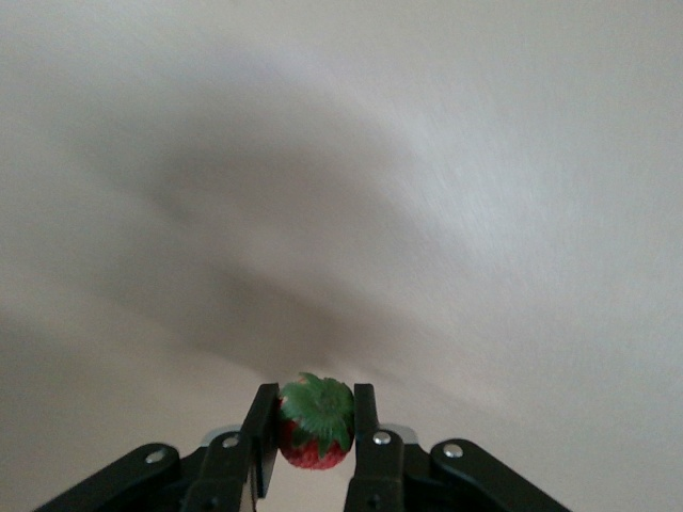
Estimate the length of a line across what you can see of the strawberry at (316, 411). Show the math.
True size ≈ 3.1 cm
Edges: (316, 376), (316, 469)
Size in pixels = 469 - 376 = 93 px
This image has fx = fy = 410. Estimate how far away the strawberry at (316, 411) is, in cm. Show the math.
Distance from the camera = focal length * true size / size in pixels = 410 * 3.1 / 93 = 13.7 cm
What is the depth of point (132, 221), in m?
0.18
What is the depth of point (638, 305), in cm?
18.4
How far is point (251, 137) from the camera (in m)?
0.17
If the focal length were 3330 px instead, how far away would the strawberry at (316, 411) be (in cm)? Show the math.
Distance from the camera = focal length * true size / size in pixels = 3330 * 3.1 / 93 = 111.0 cm
